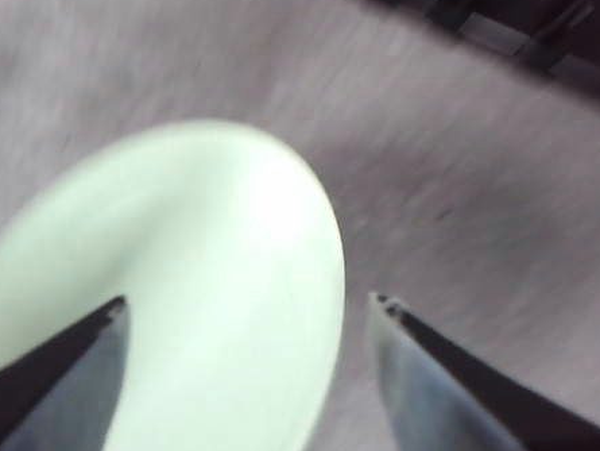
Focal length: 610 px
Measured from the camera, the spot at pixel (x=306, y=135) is 0.43 m away.
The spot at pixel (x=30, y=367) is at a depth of 0.09 m.
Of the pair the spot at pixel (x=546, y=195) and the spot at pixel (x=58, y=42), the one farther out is the spot at pixel (x=58, y=42).
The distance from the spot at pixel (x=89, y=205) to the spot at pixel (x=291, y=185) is 0.08 m.
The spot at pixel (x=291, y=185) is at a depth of 0.22 m.
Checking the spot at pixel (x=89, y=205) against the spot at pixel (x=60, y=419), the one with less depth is the spot at pixel (x=60, y=419).
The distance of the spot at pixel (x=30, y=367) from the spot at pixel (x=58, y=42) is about 0.47 m.
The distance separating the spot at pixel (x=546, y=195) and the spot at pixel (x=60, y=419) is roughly 0.36 m.
